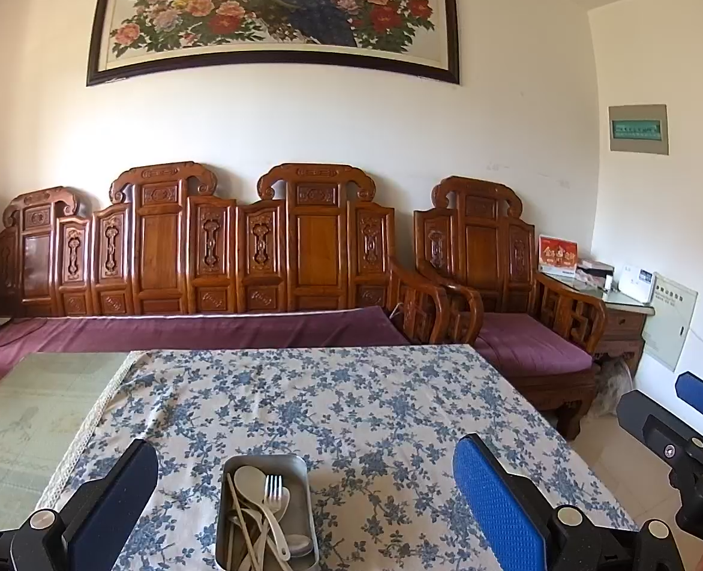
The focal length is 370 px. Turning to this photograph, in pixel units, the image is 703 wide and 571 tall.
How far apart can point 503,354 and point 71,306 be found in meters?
1.914

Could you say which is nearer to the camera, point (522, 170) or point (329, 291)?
point (329, 291)

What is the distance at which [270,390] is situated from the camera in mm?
779

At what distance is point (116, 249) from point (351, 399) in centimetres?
135.3

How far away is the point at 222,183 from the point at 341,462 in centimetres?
139.1

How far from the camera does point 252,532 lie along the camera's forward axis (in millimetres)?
398

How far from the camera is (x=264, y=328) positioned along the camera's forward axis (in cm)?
139.5

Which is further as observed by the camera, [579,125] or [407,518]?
[579,125]

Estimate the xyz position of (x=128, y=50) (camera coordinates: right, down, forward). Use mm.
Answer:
(-1016, -1213, 1289)

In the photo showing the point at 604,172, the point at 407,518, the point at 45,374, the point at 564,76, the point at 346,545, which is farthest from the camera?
the point at 604,172

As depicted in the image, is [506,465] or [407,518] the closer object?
[407,518]

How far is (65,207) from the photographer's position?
138.8 centimetres

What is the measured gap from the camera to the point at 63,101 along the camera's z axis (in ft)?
4.196

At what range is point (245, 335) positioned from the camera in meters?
1.309

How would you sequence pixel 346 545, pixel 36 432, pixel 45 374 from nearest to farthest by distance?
pixel 346 545 < pixel 36 432 < pixel 45 374

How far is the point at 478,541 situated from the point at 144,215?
5.579 ft

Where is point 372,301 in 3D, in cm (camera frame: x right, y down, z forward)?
(9.6, 7.2, 170.5)

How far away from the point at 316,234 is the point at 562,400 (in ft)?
4.205

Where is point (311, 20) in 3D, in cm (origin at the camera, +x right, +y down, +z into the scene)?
(-14.3, -128.7, 143.5)

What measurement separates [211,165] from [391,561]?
1.640 meters

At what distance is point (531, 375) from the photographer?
4.006 ft

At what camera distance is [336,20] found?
1455 mm

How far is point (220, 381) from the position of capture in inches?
31.15
